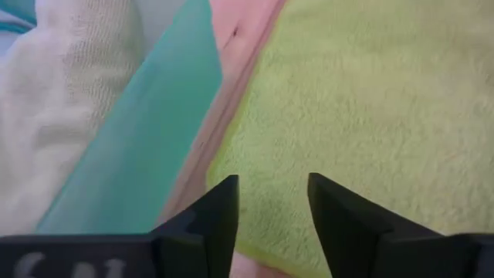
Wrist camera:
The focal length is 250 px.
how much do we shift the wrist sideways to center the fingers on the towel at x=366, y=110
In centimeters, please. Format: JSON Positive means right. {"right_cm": 6}
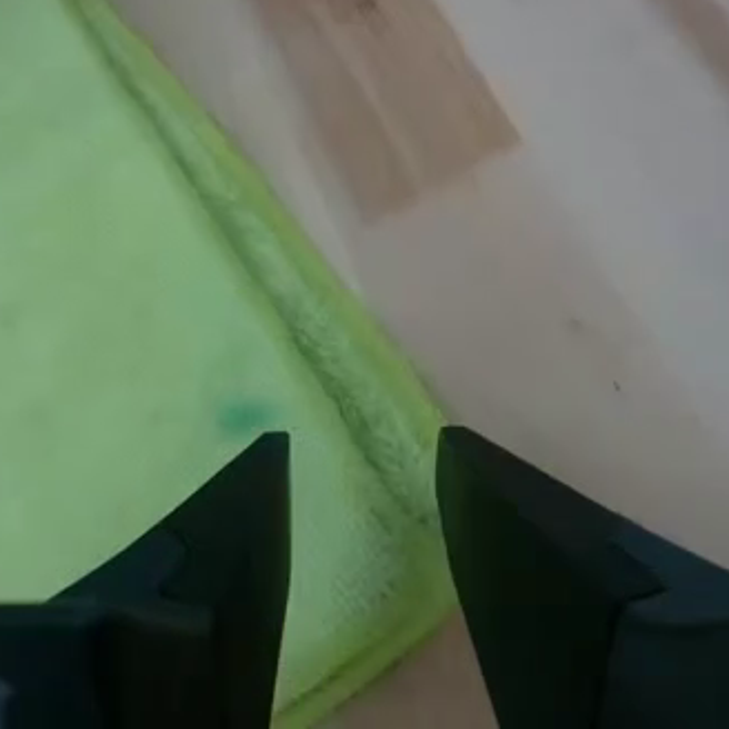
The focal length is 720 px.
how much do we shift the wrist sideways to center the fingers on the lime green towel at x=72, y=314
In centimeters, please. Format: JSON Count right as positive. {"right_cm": -7}
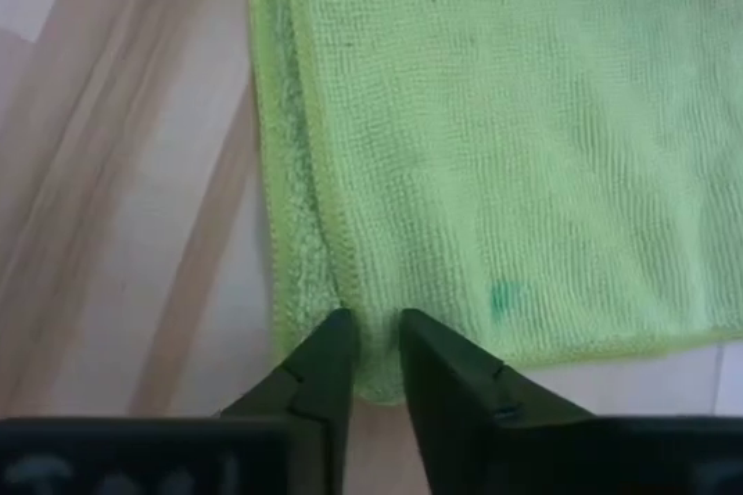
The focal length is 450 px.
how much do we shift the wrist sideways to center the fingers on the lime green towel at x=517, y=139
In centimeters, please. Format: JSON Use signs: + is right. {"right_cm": 4}
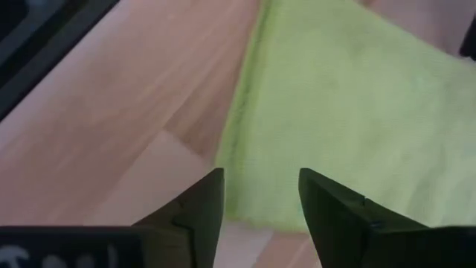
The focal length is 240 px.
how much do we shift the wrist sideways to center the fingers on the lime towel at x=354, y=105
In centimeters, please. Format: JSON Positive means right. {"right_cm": 6}
